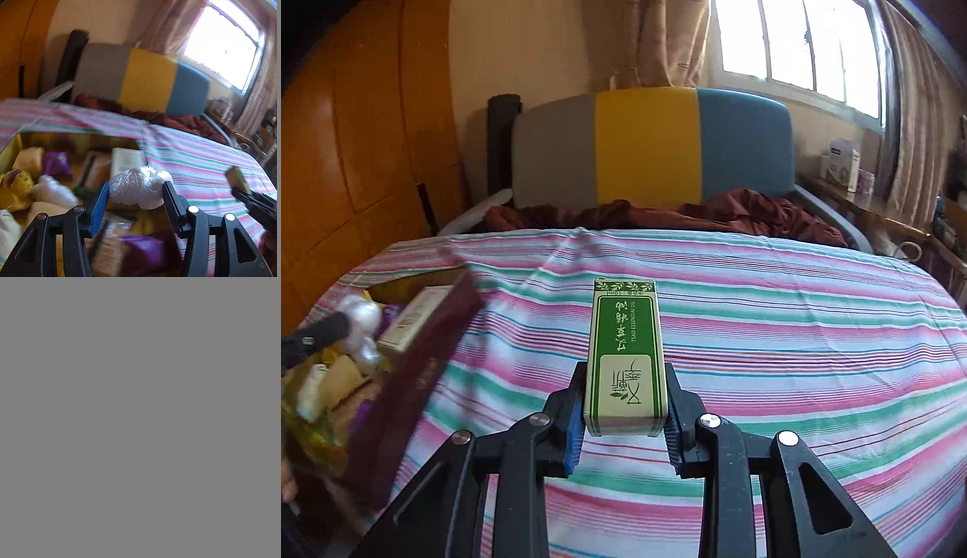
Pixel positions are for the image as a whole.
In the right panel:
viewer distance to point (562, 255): 38.7 centimetres
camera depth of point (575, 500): 12.5 centimetres
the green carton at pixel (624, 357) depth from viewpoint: 10.2 centimetres
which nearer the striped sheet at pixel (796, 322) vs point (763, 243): The striped sheet at pixel (796, 322)
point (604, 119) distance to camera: 79.7 centimetres
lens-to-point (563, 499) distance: 12.5 centimetres
